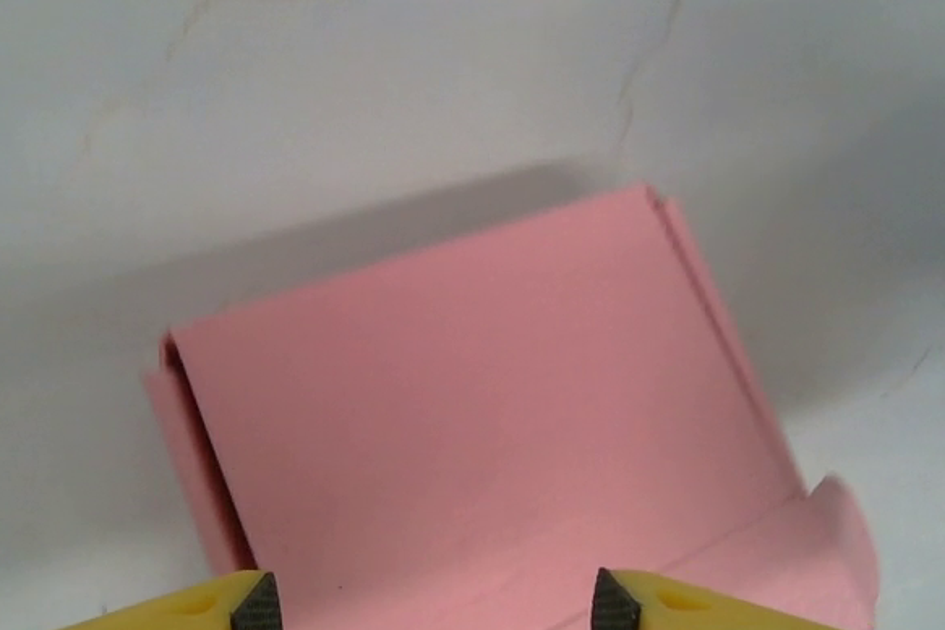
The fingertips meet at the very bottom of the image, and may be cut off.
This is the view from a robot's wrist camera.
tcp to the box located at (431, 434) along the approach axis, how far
Something like 2.6 in.
